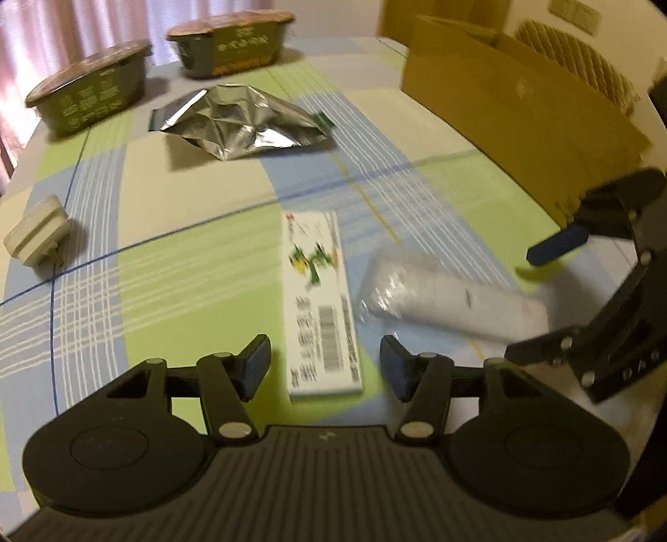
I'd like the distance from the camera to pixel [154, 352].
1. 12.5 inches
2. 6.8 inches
2
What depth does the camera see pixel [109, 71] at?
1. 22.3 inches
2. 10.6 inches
2
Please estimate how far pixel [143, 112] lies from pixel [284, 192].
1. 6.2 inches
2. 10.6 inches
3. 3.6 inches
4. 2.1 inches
2
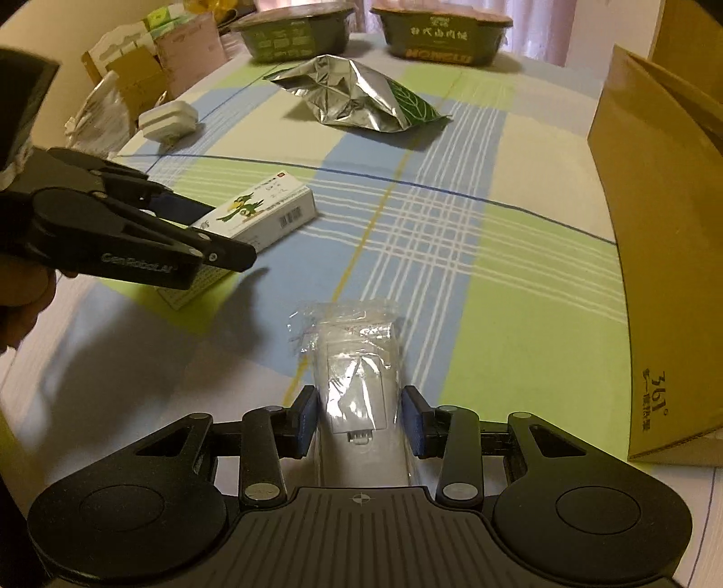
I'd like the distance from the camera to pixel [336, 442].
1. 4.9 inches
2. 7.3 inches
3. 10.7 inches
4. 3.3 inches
1
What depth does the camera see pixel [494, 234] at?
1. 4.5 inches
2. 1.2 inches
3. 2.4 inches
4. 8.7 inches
4
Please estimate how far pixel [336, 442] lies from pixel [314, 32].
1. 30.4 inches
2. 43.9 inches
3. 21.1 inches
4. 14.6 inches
3
